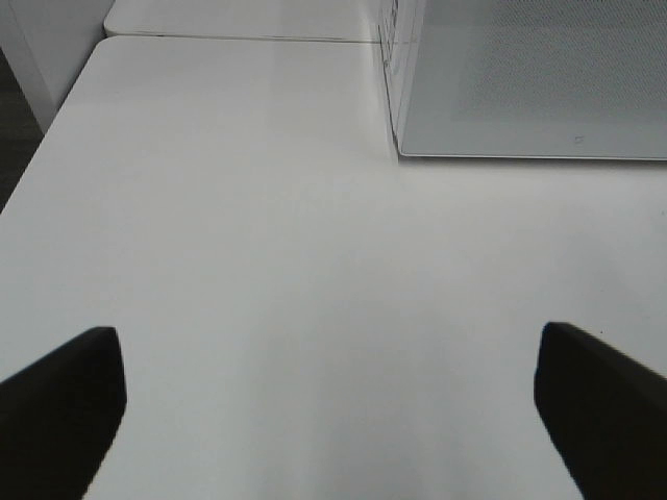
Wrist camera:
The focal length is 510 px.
Query: Camera-to-pixel [151, 329] range? Tell me briefly.
Result: Pixel [151, 329] has a depth from the camera of 389 mm.
Query: Camera-to-pixel [280, 152] range? Tell me briefly.
Result: Pixel [280, 152] has a depth from the camera of 535 mm.
Query: Camera-to-pixel [345, 161] range? Tell me briefly.
Result: Pixel [345, 161] has a depth from the camera of 527 mm.
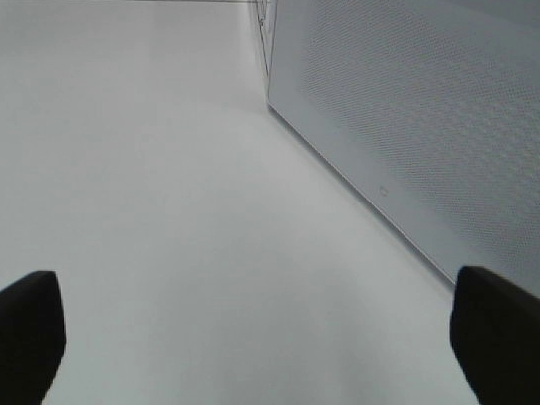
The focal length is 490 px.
Query: Camera-to-pixel [426, 396] range? Tell me briefly.
Result: Pixel [426, 396] has a depth from the camera of 358 mm.
Query: Camera-to-pixel [536, 73] range? Tell me briefly.
Result: Pixel [536, 73] has a depth from the camera of 274 mm.
Query: Camera-to-pixel [256, 10] range? Tell me briefly.
Result: Pixel [256, 10] has a depth from the camera of 669 mm.
